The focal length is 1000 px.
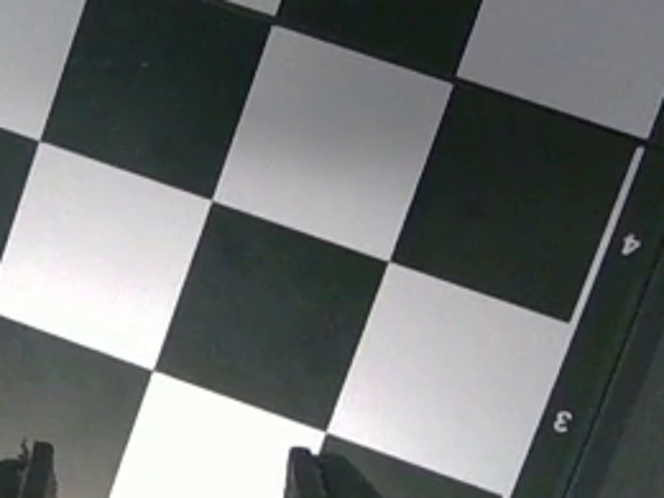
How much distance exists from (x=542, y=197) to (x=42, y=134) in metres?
0.085

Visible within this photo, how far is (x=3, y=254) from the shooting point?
169mm

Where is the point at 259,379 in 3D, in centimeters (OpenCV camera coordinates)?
(-1.3, 2.2, 17.6)

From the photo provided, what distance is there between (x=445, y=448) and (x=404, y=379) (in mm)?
14

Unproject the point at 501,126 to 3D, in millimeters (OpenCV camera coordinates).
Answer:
(27, -21, 173)

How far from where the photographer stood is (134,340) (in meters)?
0.173

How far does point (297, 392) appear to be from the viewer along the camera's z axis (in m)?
0.177

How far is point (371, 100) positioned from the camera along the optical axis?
0.558 ft

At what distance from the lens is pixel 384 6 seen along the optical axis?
16.8 cm

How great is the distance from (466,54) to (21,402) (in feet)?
0.318

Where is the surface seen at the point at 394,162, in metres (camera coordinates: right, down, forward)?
(0.010, -0.015, 0.172)

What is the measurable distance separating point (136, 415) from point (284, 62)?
0.066 meters

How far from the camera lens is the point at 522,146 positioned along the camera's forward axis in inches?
6.82

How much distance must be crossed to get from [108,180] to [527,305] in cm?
7.4

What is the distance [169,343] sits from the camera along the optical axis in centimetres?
17.4

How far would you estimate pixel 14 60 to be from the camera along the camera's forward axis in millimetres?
164

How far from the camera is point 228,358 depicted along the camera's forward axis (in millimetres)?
175

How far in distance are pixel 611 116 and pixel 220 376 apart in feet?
0.256
